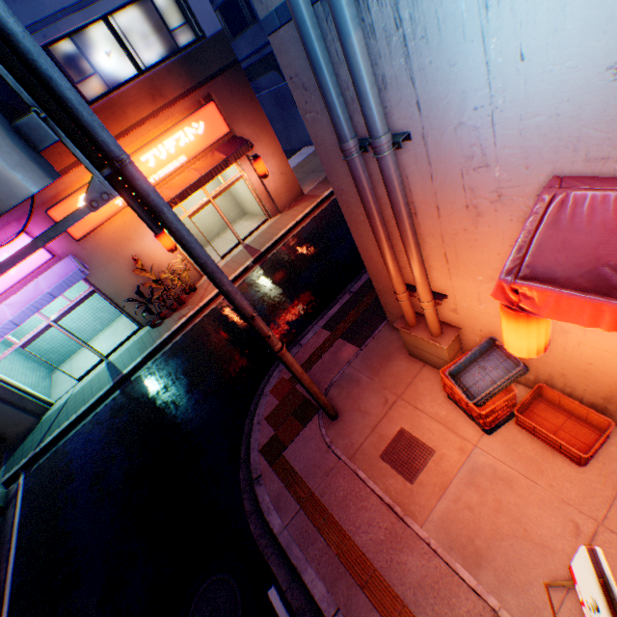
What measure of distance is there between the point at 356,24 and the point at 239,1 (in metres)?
20.1

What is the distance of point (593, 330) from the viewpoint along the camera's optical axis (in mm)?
3465

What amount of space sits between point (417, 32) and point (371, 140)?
2.96 ft

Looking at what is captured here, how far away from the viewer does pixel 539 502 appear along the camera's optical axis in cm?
411

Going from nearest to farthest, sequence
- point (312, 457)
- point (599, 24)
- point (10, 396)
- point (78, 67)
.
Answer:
point (599, 24), point (312, 457), point (78, 67), point (10, 396)

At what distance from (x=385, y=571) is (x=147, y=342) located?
10935 millimetres

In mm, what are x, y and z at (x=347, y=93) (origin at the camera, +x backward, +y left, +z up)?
(-3520, -445, 2458)

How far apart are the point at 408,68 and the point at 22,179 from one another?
3.40 meters

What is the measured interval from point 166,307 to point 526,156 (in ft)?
40.2

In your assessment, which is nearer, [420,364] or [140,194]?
[140,194]

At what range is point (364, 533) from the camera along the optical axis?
4.73m

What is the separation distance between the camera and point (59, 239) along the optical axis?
10.5 m

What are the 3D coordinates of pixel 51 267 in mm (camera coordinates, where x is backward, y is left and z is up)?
(-10766, 8966, 1430)

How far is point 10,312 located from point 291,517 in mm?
10827

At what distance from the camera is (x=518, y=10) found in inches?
82.8

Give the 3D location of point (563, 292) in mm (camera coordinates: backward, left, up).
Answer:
(-2281, -1886, 118)

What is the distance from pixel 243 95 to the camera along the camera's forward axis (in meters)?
12.3

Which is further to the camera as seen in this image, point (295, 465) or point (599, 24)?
point (295, 465)

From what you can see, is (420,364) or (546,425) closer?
(546,425)

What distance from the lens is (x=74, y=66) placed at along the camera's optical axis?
381 inches

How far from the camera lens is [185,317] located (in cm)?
1205

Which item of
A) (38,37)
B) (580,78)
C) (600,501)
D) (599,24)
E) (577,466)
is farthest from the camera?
(38,37)

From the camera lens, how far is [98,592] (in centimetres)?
620
